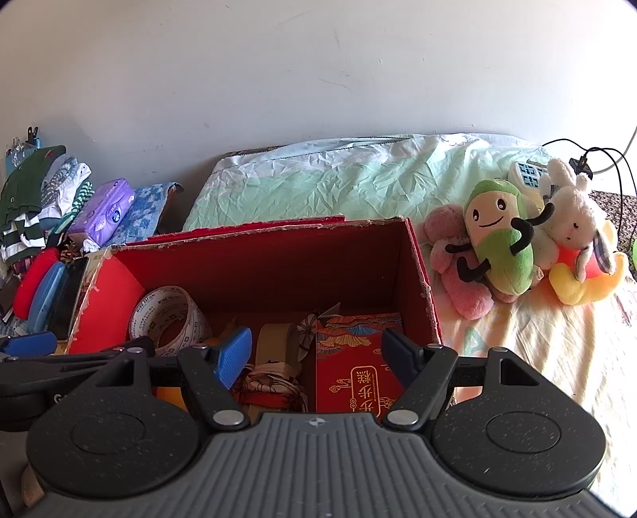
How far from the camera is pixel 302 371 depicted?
0.883 ft

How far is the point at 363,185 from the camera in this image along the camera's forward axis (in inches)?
18.42

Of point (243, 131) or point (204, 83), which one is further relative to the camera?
point (243, 131)

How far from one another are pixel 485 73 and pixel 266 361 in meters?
0.629

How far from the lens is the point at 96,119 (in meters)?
0.524

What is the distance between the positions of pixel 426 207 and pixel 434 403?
1.330 feet

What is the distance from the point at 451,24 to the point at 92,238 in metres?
0.783

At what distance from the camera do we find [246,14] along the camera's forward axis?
0.389m

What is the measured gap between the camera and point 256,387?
24.0 cm

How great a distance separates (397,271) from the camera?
0.272 metres

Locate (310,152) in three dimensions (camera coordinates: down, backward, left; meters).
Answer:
(-0.206, -0.550, 0.016)

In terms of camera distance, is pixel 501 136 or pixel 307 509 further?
pixel 501 136

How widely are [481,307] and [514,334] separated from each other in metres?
0.063

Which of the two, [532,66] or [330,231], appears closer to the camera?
[330,231]

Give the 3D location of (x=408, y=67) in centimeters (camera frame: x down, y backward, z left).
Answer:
(-36.3, -46.1, -17.0)

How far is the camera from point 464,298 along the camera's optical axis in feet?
0.942

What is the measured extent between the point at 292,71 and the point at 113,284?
0.474 m

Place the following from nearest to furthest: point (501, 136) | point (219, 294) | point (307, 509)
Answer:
point (307, 509) < point (219, 294) < point (501, 136)

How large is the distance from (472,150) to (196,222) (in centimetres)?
53.2

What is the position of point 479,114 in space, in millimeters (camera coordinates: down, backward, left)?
(-310, -512, -343)

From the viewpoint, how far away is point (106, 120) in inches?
20.92

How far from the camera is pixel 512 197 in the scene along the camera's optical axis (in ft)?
0.859

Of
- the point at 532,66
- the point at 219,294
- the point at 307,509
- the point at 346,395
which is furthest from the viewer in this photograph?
the point at 532,66
